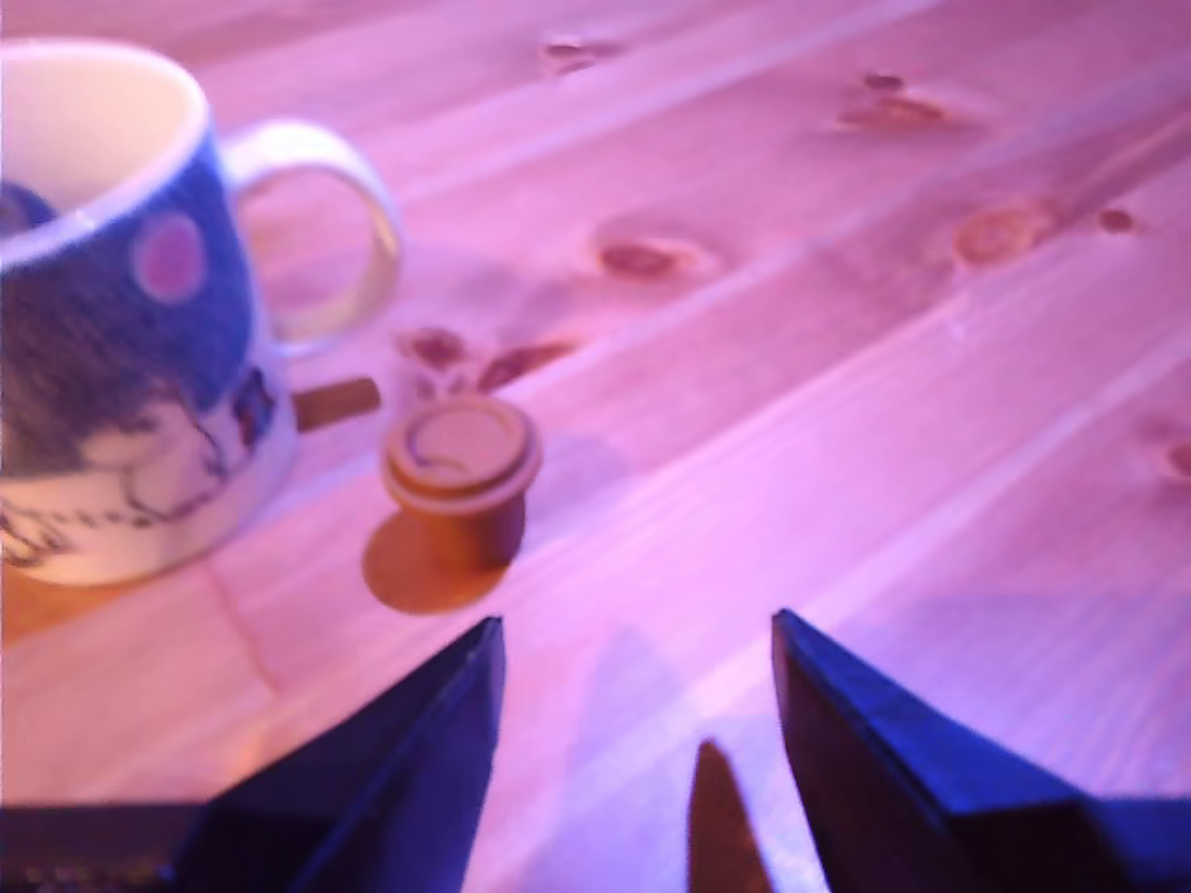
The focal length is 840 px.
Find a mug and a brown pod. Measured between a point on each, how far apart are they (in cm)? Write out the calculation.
Mug: at (112, 319), depth ≈ 13.4 cm
Brown pod: at (460, 488), depth ≈ 15.2 cm
Difference in the image plane ≈ 5.9 cm
Depth difference = 15.2 − 13.4 = 1.8 cm
Straight-line distance = √(difference in the image plane² + depth difference²) = √(5.9² + 1.8²) = 6.2 cm
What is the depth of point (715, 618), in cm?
16.8
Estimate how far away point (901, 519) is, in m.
0.183
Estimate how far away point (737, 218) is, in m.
0.265
